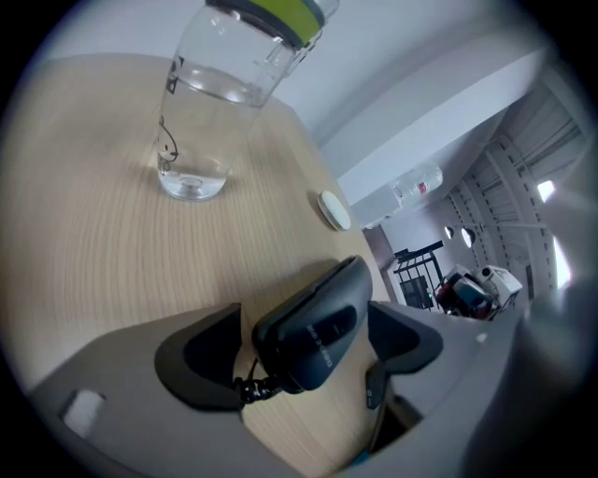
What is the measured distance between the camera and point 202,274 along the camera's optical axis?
0.099 meters

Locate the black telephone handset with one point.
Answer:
(314, 327)

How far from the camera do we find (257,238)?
148mm

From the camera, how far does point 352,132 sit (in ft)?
1.997

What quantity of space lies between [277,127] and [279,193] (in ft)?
0.777

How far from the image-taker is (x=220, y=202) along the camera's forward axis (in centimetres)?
13.4

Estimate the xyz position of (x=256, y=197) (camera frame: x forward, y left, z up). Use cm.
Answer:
(16.9, 5.5, 5.0)

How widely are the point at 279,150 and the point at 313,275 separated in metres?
0.243

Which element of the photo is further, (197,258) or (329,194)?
(329,194)

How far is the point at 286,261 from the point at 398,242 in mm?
5244

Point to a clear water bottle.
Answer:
(210,103)

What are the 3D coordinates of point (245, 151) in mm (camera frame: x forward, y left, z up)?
(187, 83, 130)

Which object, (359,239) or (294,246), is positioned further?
(359,239)

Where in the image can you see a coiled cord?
(249, 387)

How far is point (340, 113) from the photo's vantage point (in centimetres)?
54.6

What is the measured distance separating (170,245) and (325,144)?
86.6 centimetres

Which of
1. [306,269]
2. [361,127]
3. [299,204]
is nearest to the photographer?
[306,269]

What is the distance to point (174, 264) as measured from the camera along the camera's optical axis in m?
0.086

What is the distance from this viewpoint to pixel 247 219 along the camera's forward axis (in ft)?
0.487

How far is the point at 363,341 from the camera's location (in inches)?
7.38
